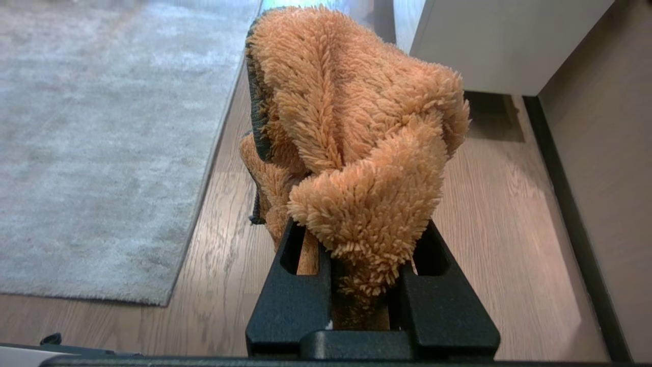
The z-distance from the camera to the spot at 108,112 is 92cm.
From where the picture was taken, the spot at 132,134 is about 89cm away.
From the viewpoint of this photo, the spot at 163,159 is 85cm away.
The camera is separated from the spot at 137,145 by 87cm.
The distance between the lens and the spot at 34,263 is 69cm.
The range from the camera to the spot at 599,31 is 76cm.
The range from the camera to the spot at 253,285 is 71cm.
